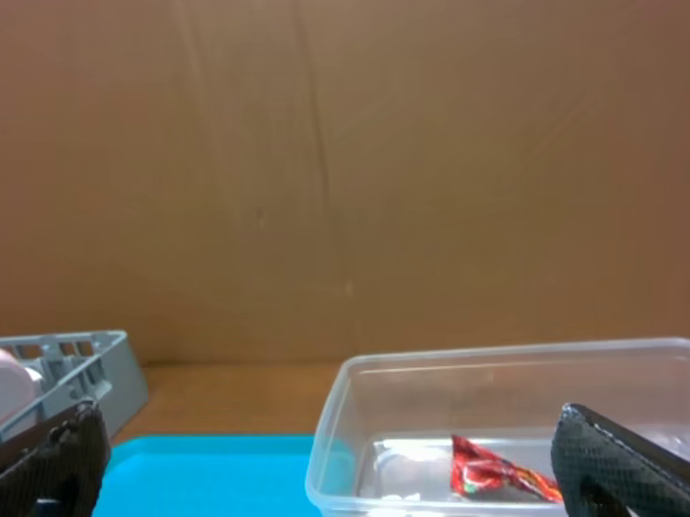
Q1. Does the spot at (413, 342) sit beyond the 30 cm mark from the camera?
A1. yes

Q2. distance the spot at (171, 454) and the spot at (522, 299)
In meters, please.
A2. Somewhere around 0.466 m.

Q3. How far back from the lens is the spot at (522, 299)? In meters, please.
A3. Close to 0.602 m.

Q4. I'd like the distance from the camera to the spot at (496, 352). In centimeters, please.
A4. It's 44.1 cm away.

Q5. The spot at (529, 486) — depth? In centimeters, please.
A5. Somewhere near 37.1 cm.

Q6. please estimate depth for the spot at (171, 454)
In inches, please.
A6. Approximately 20.9 in.

